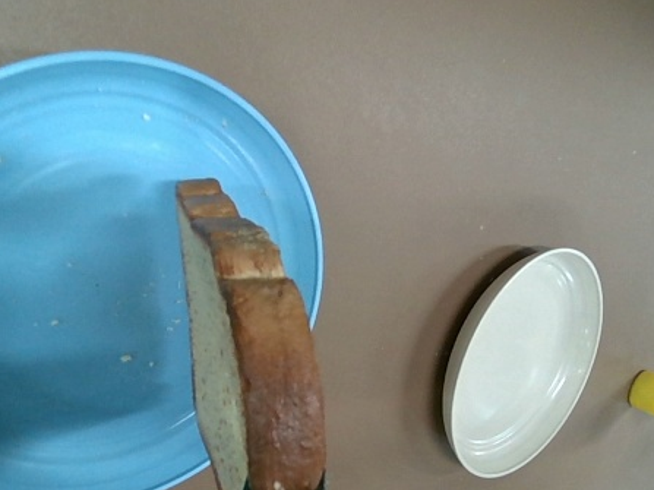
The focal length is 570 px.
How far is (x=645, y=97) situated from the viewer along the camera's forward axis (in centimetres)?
51.6

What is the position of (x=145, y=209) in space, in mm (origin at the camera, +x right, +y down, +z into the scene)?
(-80, -15, 252)

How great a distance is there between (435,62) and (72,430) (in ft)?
0.93

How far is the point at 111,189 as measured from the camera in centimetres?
24.1

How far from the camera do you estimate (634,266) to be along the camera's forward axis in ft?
1.93

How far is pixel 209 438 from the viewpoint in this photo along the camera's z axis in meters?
0.18

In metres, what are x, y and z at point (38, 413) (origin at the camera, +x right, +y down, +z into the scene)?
(-0.126, 0.073, 0.239)

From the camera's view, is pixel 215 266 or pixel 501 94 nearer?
pixel 215 266

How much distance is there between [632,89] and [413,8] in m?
0.27

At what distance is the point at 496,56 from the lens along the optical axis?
382mm

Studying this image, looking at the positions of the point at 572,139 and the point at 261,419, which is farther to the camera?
the point at 572,139

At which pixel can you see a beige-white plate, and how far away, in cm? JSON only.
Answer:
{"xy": [525, 362], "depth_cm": 49.1}

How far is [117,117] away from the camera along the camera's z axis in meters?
0.24

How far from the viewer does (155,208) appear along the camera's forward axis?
254mm

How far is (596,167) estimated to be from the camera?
0.49 meters

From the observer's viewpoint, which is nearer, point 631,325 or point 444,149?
point 444,149

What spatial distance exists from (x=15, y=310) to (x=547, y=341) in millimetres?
429

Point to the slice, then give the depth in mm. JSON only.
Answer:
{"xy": [246, 367], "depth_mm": 123}

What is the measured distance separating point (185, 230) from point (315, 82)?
0.468 feet
